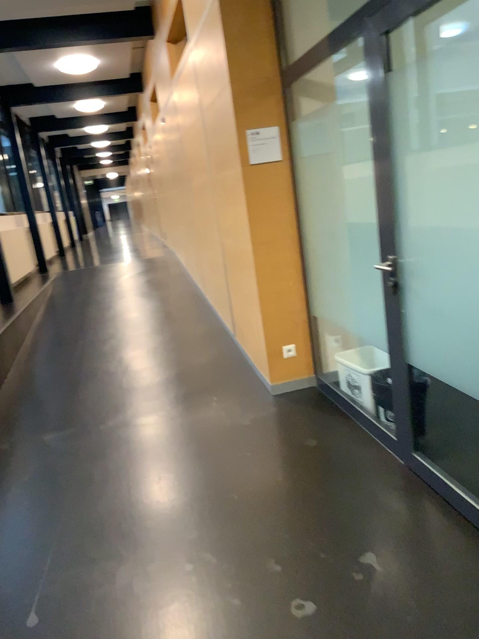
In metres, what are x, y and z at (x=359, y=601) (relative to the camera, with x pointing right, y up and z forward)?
(0.41, -0.98, 1.80)

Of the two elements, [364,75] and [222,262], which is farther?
[222,262]

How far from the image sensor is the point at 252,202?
3.41 m

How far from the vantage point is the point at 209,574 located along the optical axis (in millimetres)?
2029

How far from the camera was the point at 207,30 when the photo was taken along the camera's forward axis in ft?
11.5

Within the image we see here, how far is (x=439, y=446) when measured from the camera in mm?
2705

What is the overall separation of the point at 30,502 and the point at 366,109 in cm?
252

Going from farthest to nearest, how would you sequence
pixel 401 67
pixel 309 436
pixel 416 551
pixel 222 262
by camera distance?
pixel 222 262 > pixel 401 67 > pixel 309 436 > pixel 416 551

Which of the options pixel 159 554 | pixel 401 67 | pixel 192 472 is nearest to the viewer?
pixel 159 554

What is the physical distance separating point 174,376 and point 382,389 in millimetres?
1917

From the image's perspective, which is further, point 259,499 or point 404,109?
point 259,499

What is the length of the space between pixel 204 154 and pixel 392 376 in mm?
2699

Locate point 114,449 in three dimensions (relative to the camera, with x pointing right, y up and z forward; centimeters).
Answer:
(-74, -82, 318)

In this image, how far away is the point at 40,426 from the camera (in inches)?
145

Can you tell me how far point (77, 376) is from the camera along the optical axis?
450cm

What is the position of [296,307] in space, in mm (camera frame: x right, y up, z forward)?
(400, 37, 3623)

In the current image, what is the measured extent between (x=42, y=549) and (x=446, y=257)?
6.85ft

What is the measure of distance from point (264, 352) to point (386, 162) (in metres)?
1.76

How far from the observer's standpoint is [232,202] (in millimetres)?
3830

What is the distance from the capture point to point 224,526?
2303 mm

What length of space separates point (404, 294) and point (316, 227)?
136 cm

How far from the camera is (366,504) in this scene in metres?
2.32

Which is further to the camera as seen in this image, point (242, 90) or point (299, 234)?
point (299, 234)
